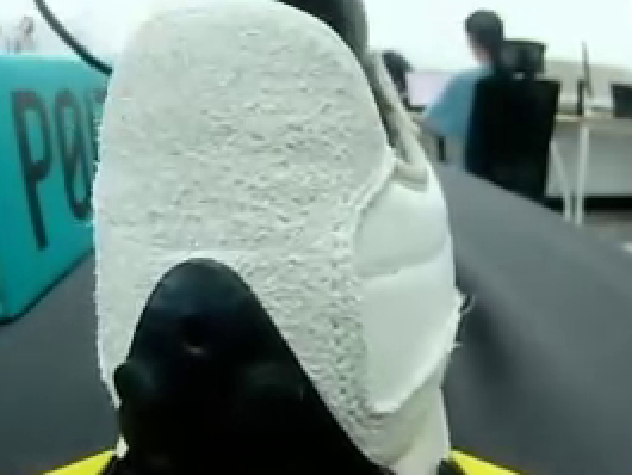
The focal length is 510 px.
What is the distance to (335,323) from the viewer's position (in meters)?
0.065

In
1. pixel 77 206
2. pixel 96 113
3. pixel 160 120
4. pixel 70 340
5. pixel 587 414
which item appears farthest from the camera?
pixel 96 113

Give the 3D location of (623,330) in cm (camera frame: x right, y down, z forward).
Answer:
(14.4, 3.9, 20.1)

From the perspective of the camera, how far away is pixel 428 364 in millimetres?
73

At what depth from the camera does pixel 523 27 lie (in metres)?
3.013

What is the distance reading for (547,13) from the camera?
2.992m

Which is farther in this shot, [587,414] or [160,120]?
[587,414]

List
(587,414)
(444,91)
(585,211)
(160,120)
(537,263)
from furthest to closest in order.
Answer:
(585,211), (444,91), (537,263), (587,414), (160,120)

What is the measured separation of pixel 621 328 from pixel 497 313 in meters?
0.063

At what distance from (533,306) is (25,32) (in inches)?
141.36

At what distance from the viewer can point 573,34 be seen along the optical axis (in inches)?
119.63

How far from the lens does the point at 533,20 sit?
3.004 m

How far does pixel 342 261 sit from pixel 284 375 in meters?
0.017

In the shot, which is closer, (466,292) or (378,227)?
(378,227)

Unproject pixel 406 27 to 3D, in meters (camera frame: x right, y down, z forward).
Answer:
(0.585, -1.345, 2.991)

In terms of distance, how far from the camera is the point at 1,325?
0.795 feet

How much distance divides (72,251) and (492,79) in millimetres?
1995

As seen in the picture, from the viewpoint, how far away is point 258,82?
0.068 metres

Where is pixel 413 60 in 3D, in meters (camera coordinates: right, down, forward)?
(0.629, -1.133, 3.049)

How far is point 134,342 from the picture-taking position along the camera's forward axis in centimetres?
6.6

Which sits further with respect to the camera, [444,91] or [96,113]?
[444,91]

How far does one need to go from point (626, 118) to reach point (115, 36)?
334.4 cm
